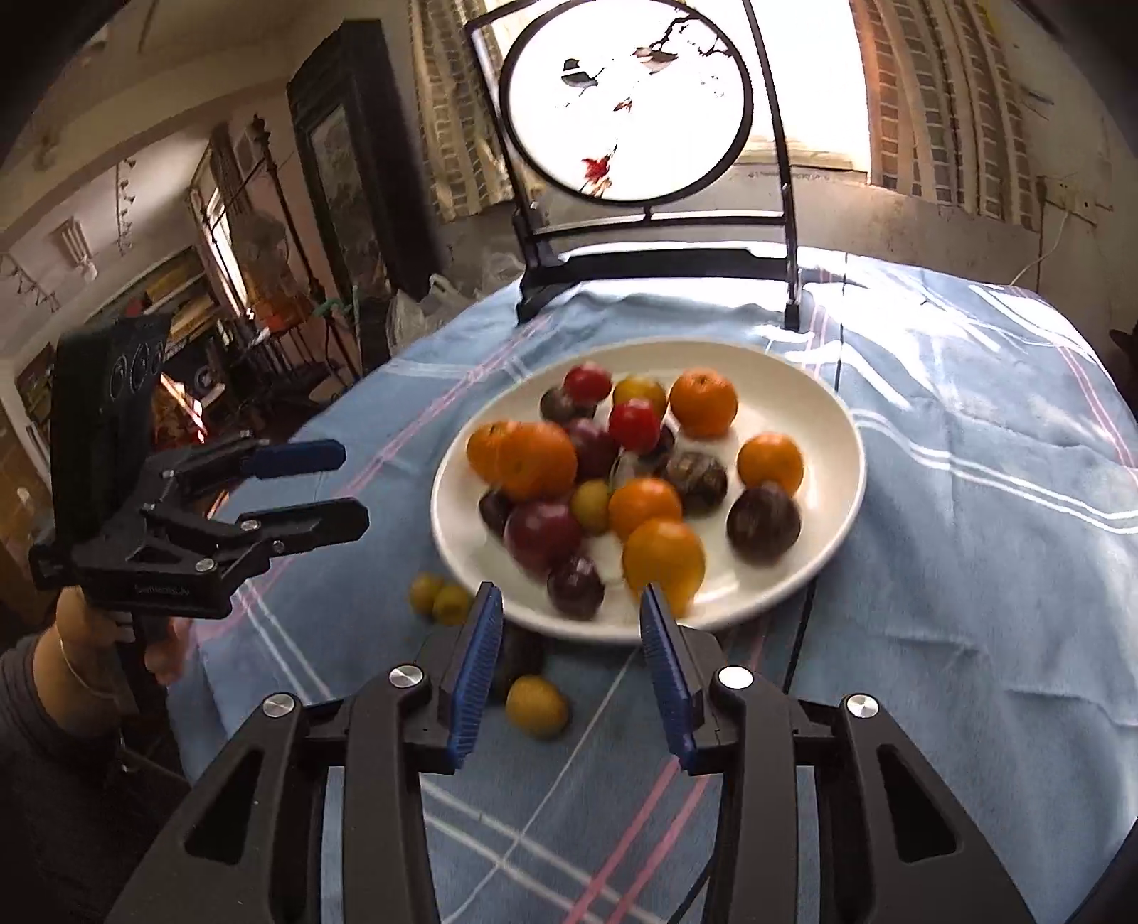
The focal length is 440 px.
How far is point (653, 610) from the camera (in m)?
0.106
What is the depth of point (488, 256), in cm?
122.6
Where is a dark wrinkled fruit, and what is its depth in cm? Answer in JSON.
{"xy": [764, 521], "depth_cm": 18.4}
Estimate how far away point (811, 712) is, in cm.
7.1
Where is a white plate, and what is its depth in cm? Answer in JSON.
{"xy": [780, 399], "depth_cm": 26.8}
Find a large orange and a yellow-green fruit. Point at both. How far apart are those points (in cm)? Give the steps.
Large orange: pixel (638, 502), depth ≈ 20.9 cm
Yellow-green fruit: pixel (535, 704), depth ≈ 15.9 cm
Gap across the image ≈ 9.2 cm
Depth gap = 20.9 − 15.9 = 5.0 cm
Straight-line distance = √(gap across the image² + depth gap²) = √(9.2² + 5.0²) = 10.5 cm
